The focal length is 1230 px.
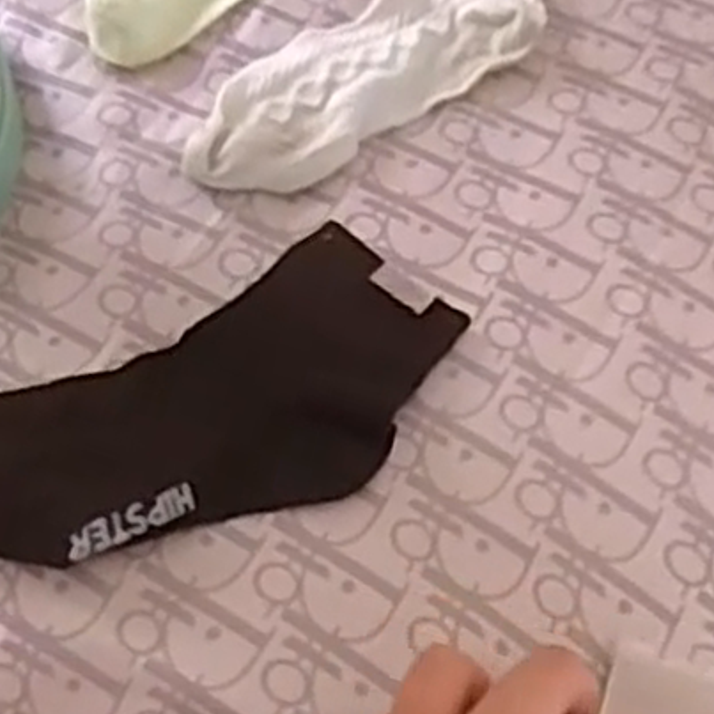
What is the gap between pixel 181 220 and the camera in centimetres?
49.3

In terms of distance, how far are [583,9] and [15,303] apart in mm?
280

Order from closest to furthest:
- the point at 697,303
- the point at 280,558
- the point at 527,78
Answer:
the point at 280,558
the point at 697,303
the point at 527,78

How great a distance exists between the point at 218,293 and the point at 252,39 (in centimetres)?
13.2

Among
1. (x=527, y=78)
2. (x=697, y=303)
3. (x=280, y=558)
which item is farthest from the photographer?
(x=527, y=78)

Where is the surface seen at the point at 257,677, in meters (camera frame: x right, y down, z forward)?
(-0.032, 0.105, 0.399)

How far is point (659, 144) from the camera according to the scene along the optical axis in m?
0.514

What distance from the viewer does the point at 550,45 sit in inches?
21.30

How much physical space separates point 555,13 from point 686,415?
203 millimetres

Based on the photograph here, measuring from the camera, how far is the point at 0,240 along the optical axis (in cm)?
49.5

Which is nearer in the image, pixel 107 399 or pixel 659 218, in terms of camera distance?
pixel 107 399

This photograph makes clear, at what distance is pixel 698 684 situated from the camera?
1.290ft

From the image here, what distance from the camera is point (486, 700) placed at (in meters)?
0.332

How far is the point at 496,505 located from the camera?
0.430m

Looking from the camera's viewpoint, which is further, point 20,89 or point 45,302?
point 20,89

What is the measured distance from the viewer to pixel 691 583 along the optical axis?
41.9 cm

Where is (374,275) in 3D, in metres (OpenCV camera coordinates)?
(0.007, -0.031, 0.465)

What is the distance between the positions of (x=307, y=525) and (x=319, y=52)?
0.702 ft

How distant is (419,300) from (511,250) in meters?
0.048

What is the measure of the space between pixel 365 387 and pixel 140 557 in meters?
0.098

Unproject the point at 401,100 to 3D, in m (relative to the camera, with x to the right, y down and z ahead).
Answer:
(0.018, -0.107, 0.519)

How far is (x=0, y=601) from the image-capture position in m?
0.412

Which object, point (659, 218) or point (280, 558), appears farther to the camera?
point (659, 218)
